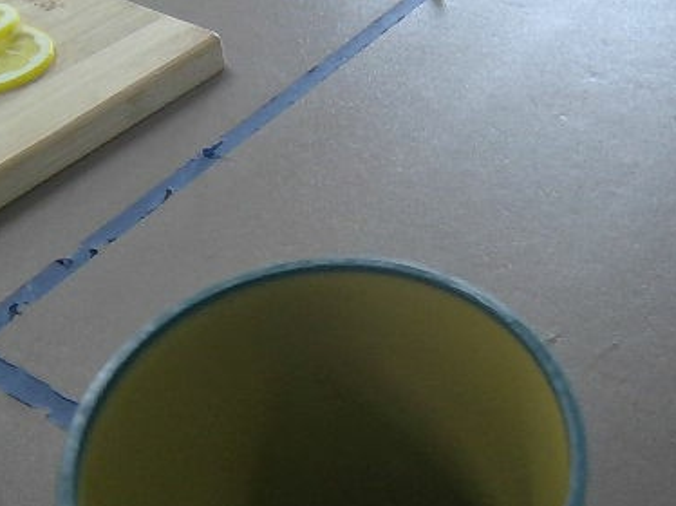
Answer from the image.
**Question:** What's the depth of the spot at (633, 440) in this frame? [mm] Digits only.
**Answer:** 236

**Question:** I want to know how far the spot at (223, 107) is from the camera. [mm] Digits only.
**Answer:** 381

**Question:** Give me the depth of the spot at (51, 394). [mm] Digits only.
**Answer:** 264

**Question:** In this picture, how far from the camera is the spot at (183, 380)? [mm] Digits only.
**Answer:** 159

